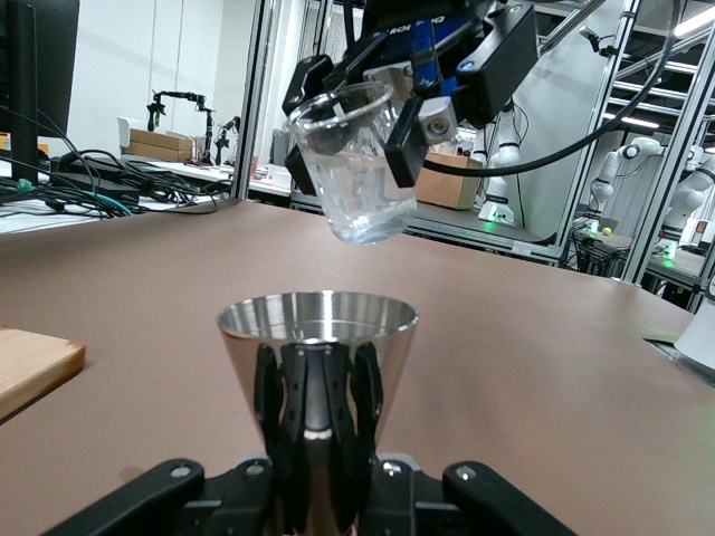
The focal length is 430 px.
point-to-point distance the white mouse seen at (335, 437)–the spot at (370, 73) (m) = white mouse not found
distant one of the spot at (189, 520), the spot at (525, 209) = spot at (525, 209)
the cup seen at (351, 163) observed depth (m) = 0.235
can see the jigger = yes
